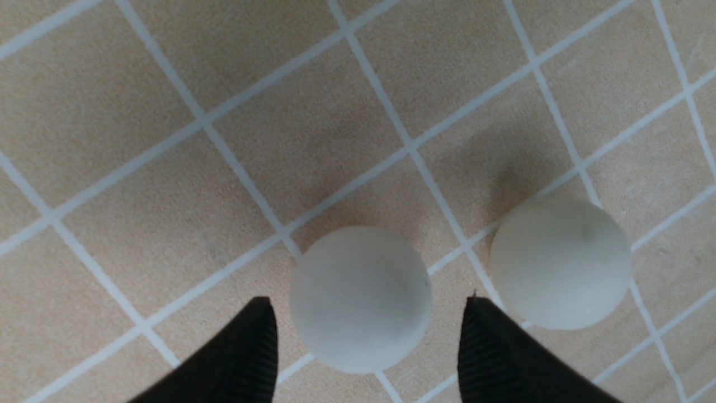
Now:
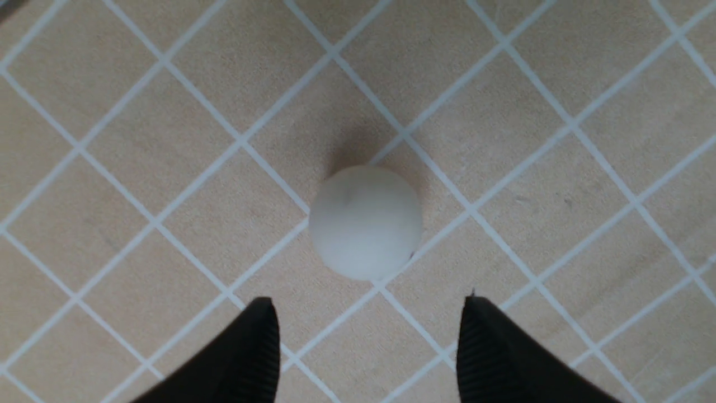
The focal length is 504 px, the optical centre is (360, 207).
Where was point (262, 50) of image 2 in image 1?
[461, 45]
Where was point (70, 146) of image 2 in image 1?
[192, 117]
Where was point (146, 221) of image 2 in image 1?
[271, 231]
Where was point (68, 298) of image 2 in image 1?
[133, 323]
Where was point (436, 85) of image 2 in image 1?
[620, 121]
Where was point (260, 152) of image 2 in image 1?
[429, 164]
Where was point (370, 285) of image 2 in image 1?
hidden
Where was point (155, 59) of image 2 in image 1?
[336, 26]
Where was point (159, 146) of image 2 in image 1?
[312, 138]
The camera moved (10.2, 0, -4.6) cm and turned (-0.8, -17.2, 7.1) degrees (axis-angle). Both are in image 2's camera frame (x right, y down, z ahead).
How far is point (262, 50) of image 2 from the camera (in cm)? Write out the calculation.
Same point in image 1: (461, 45)
Lens distortion: small
Corrected for the turn = (461, 45) rotated by (0.8, 17.2, -7.1) degrees = (609, -4)
Shift in x = 609 - 262 = 347 px
Pixels from centre = 609 - 360 = 249 px
Depth = (focal length · move right - pixels from centre · move ahead) / shift = (504 · 10.2 - 249 · (-4.6)) / 347 = (5140.8 - (-1145.4)) / 347 = 6286.2 / 347 = 18.1 cm
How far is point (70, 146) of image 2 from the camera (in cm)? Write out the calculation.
Same point in image 1: (192, 117)
Lens distortion: small
Corrected for the turn = (192, 117) rotated by (0.8, 17.2, -7.1) degrees = (339, 126)
Shift in x = 339 - 70 = 269 px
Pixels from centre = 339 - 360 = -21 px
Depth = (focal length · move right - pixels from centre · move ahead) / shift = (504 · 10.2 - (-21) · (-4.6)) / 269 = (5140.8 - 96.6) / 269 = 5044.2 / 269 = 18.8 cm
